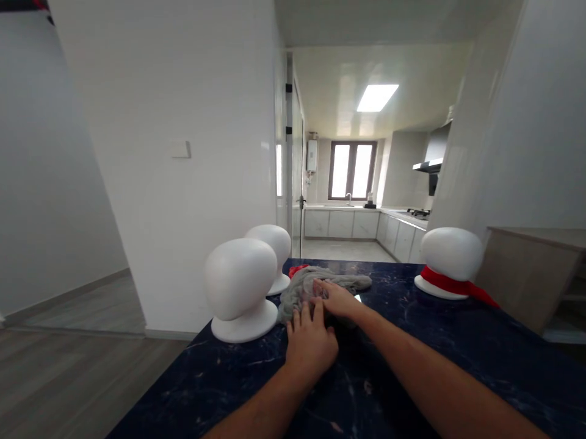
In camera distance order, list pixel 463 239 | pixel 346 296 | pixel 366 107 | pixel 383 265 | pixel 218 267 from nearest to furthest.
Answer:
pixel 218 267
pixel 346 296
pixel 463 239
pixel 383 265
pixel 366 107

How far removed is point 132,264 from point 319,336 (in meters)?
1.277

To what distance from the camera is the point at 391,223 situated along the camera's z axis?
9.435 ft

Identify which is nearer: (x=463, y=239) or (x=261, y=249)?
(x=261, y=249)

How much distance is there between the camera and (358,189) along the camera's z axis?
381.3cm

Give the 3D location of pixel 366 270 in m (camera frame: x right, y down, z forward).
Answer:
(0.321, 0.293, 0.800)

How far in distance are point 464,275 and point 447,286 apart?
0.305 ft

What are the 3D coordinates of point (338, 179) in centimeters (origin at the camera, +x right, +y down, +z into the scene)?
(91.3, -106.8, 382.7)

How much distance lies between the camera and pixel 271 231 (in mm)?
640

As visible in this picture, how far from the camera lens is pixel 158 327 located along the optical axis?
1328mm

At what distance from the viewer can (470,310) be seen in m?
0.511

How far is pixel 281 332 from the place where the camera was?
1.498ft

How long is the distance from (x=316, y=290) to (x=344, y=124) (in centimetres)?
378.4

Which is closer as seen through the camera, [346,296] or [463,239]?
[346,296]

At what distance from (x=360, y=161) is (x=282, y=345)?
3.923 meters

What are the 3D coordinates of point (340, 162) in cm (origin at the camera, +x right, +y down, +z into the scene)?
(92.3, -147.0, 371.6)

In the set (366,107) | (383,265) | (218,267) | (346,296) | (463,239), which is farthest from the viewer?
(366,107)

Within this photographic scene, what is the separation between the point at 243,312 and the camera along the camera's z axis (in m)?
0.408

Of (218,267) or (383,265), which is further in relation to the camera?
(383,265)

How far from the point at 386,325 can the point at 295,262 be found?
889mm

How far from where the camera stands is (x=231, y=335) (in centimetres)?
43.9

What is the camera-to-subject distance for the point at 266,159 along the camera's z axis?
2.836ft

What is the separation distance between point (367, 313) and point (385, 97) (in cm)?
238.5
